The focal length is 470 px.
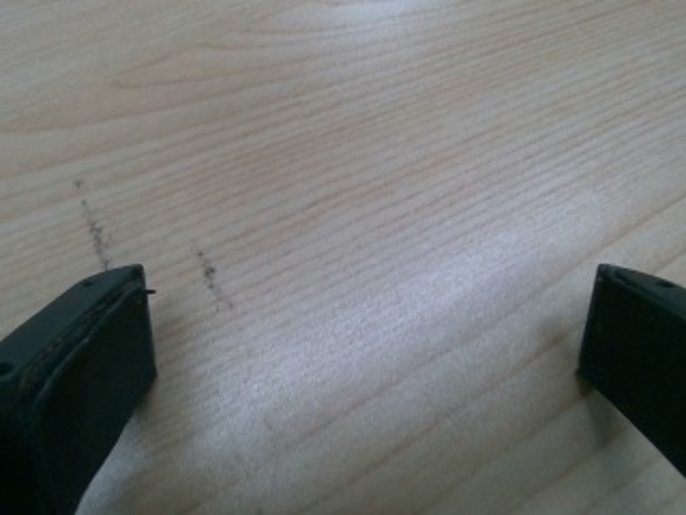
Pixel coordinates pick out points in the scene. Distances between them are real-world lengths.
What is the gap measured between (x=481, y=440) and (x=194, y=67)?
0.388ft

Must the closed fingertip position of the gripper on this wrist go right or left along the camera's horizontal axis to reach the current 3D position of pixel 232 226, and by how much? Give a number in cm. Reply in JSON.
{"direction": "left", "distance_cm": 2.9}

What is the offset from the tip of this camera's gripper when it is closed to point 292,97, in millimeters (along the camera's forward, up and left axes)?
(11, 51, 16)

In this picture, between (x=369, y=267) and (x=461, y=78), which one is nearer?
(x=369, y=267)

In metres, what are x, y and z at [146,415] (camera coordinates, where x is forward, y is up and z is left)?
(0.092, -0.032, 0.040)

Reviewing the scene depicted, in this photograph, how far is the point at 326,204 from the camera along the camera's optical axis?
0.369ft

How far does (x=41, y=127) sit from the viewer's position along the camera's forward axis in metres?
0.119

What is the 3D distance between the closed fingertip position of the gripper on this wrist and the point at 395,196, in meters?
0.024

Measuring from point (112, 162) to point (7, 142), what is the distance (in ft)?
0.099

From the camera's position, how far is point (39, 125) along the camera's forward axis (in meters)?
0.119

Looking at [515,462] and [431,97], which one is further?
[431,97]

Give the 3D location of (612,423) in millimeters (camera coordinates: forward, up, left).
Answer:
(96, -33, -54)

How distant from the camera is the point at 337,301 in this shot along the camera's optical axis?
10.3 cm

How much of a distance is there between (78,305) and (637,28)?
16.1cm

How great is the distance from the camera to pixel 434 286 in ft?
0.346

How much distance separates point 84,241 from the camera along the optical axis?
4.20 inches

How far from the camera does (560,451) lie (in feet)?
0.306

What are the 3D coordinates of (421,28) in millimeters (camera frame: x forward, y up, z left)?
(136, 66, -22)

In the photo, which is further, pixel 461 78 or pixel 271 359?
pixel 461 78

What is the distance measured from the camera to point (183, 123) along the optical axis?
120 millimetres

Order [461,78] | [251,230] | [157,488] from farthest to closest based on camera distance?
[461,78] > [251,230] > [157,488]

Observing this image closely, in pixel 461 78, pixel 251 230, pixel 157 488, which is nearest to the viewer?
pixel 157 488

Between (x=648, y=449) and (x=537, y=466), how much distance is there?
2.2 centimetres

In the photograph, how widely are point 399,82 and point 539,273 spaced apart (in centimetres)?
6.2

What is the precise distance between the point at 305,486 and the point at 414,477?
0.069ft

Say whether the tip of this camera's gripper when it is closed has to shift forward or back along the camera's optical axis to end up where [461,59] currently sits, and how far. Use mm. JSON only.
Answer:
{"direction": "forward", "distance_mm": 18}

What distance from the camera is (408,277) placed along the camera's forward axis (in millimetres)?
106
